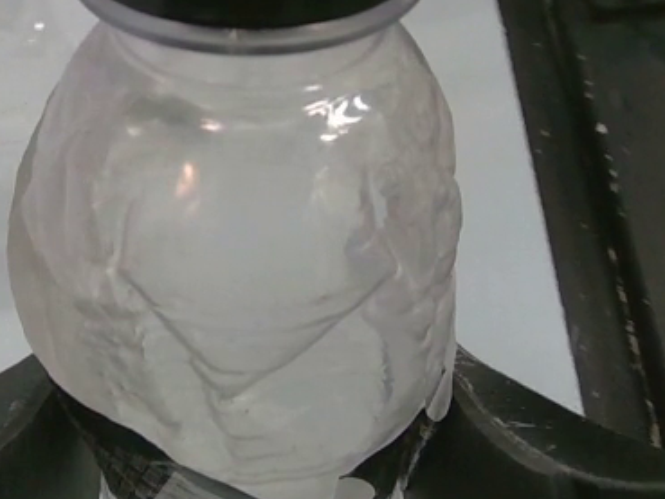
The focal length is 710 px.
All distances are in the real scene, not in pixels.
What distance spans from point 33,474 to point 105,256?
0.037 meters

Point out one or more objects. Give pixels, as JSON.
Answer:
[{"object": "clear bottle", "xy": [242, 290]}]

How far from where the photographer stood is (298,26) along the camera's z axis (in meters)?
0.064

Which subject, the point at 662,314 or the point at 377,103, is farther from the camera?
the point at 662,314

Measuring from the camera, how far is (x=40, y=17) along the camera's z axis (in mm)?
259

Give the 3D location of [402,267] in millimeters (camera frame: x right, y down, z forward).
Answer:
(8, 2, 82)

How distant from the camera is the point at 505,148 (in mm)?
351

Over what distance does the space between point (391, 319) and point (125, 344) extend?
0.031 meters

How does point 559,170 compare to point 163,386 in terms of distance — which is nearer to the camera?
point 163,386

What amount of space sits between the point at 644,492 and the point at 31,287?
0.225ft

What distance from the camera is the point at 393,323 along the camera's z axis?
3.34 inches

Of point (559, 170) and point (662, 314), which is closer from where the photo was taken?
point (662, 314)

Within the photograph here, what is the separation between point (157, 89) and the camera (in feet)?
0.230

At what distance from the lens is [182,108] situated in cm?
7.0

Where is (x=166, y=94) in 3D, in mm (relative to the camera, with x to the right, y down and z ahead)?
(-17, -16, 70)

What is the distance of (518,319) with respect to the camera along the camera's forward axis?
0.313 metres

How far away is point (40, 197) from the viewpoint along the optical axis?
0.080 meters

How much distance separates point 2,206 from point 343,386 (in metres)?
0.337
